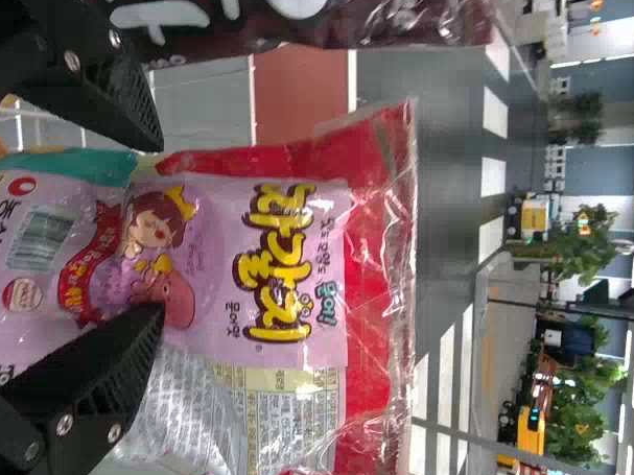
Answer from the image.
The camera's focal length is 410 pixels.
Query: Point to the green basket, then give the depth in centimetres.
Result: green basket not found
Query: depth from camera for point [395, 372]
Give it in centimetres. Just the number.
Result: 16.2
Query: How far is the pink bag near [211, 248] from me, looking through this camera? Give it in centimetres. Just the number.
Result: 14.1
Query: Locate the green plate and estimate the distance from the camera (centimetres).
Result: green plate not visible
